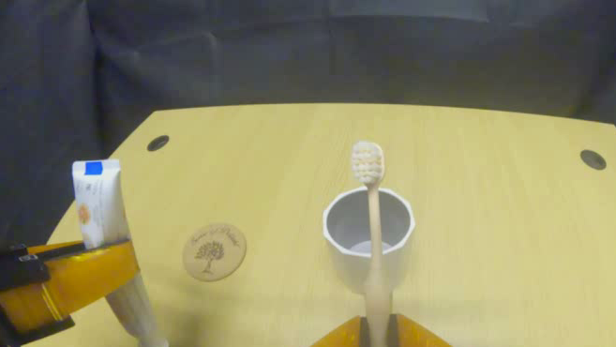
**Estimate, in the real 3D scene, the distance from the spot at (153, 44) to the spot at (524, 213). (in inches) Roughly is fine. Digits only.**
38

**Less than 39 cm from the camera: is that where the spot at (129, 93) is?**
no

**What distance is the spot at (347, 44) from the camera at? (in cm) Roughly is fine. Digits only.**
57

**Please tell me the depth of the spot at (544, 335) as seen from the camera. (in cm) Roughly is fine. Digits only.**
19

